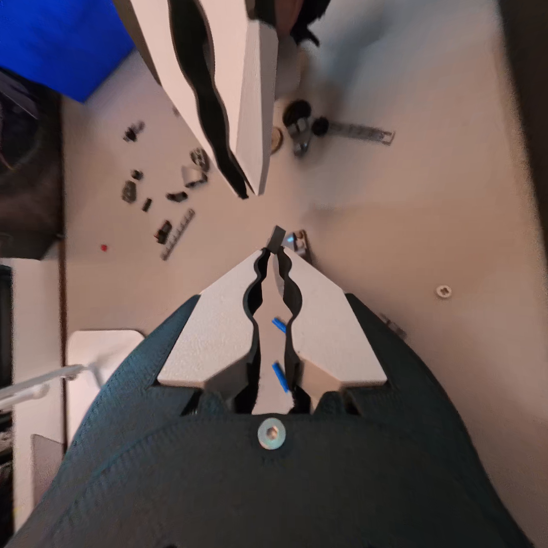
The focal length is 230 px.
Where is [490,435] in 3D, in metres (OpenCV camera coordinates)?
(0.128, 0.095, 0.135)

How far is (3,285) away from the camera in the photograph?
0.891 meters

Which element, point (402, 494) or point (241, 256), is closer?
point (402, 494)

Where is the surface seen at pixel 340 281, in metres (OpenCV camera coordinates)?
(0.051, 0.006, 0.174)

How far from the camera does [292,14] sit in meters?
0.098

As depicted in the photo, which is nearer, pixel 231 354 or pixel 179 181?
pixel 231 354

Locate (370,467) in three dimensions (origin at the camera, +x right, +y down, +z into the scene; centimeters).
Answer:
(1.9, 3.7, 4.4)

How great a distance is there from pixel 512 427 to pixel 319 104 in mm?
251

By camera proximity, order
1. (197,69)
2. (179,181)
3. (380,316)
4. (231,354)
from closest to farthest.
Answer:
(231,354)
(197,69)
(380,316)
(179,181)

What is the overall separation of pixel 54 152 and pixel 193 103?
15.51 inches

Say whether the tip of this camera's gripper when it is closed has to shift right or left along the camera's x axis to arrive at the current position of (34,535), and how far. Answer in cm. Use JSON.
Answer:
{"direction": "left", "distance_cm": 4.1}

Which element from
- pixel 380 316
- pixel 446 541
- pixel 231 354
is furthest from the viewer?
pixel 380 316

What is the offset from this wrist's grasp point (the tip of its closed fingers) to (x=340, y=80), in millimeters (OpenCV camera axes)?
(51, -135, 27)

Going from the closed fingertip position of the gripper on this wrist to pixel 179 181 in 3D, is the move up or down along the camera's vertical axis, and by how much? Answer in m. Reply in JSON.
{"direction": "up", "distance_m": 0.085}

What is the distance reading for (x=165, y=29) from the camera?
0.099 meters

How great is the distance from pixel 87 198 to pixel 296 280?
0.365 meters

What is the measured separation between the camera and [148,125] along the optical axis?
0.273m

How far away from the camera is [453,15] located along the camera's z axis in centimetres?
14.9

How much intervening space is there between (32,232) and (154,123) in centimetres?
23.6

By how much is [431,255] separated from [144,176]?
303 millimetres

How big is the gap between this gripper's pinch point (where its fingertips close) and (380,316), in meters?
0.086

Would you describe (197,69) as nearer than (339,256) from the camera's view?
Yes

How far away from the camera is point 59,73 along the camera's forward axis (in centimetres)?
28.8

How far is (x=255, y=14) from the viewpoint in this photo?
3.11 inches

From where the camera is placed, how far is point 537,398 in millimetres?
128

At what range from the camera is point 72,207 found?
0.338 metres
